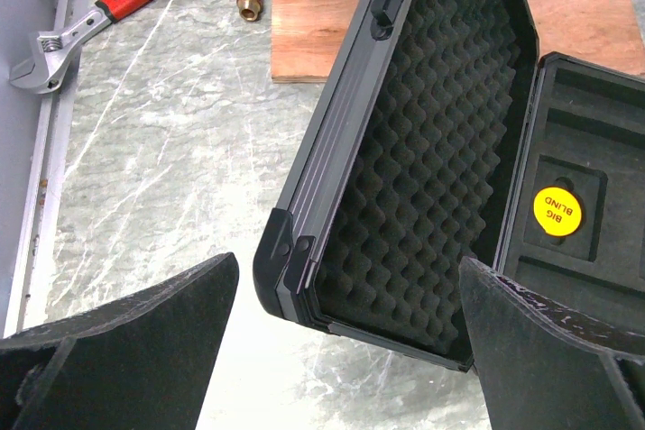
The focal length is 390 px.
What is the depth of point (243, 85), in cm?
42.7
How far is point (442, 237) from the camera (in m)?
0.30
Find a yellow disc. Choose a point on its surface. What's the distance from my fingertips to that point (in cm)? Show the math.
Where the fingertips would meet: pixel (346, 264), depth ≈ 14.9 cm
Yellow disc: pixel (556, 203), depth ≈ 37.5 cm
Ahead = object depth - fingertip depth = 37.5 - 14.9 = 22.6 cm
Right of the fingertips ≈ 19.3 cm
Down from the fingertips ≈ -3.3 cm
Total distance = sqrt(ahead^2 + right^2 + down^2) = sqrt(22.6^2 + 19.3^2 + (-3.3)^2) = 29.9 cm
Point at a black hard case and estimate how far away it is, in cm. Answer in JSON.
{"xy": [614, 117], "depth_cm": 38.2}
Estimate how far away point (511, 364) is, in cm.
9.7
